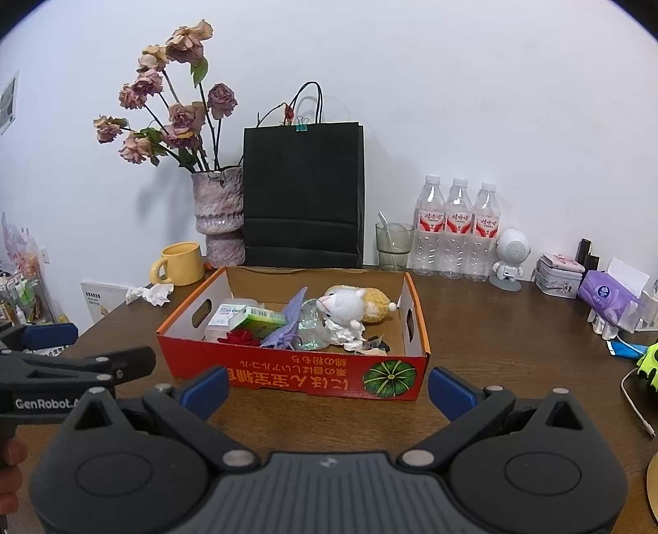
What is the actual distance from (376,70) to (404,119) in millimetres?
134

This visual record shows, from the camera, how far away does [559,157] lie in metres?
0.516

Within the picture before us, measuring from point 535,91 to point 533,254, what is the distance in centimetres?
40.6

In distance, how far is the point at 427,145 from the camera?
59.5 centimetres

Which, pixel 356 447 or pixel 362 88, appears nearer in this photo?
pixel 356 447

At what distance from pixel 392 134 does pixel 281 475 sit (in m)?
0.694

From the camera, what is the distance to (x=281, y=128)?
557 mm

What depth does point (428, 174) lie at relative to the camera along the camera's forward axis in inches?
23.53

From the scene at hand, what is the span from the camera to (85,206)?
874mm

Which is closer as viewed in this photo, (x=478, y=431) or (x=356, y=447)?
(x=478, y=431)

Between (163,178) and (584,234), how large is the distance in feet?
3.894

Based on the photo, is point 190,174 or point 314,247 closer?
point 314,247

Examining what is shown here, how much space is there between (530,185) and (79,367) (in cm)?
80.4

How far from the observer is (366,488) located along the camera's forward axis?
4.7cm

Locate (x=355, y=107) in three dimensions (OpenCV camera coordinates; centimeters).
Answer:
(5.6, -42.4, 59.0)

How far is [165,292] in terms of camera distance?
57.3 centimetres

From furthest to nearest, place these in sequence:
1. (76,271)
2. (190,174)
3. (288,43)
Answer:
1. (76,271)
2. (190,174)
3. (288,43)

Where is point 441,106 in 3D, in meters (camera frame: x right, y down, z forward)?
(0.244, -0.417, 0.545)

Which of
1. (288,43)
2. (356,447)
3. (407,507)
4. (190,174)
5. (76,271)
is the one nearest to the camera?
(407,507)

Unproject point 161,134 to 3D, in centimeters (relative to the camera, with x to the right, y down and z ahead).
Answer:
(-40.7, -38.9, 57.6)

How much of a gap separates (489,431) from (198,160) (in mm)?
709

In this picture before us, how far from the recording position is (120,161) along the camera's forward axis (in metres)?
0.767

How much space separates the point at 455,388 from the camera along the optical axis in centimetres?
10.7
